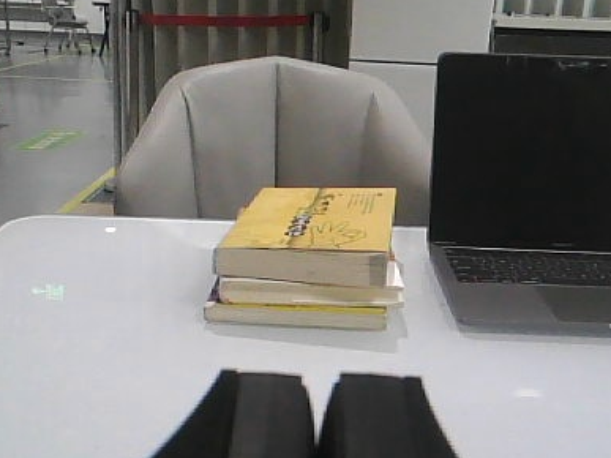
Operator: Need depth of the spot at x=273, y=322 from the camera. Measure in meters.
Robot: roughly 0.648 meters
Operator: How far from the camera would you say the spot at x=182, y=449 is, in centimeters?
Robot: roughly 9.3 centimeters
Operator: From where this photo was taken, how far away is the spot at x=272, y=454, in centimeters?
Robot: roughly 9.4 centimeters
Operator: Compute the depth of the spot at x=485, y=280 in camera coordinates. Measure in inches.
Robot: roughly 29.2 inches
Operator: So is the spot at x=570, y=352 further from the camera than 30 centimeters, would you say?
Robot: yes
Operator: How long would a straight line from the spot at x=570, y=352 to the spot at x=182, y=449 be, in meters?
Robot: roughly 0.572 meters
